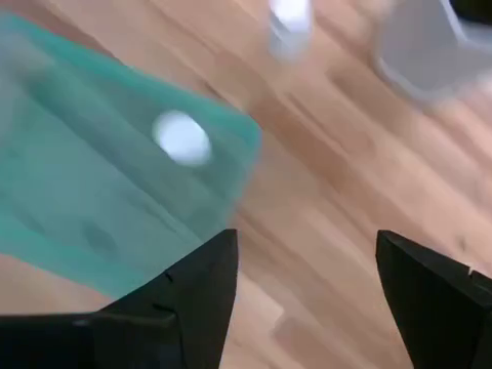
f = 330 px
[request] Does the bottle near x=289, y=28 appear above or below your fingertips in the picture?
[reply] Above.
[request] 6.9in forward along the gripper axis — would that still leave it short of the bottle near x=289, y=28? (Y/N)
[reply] Y.
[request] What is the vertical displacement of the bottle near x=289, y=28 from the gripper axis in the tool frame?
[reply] Up 3.4in.
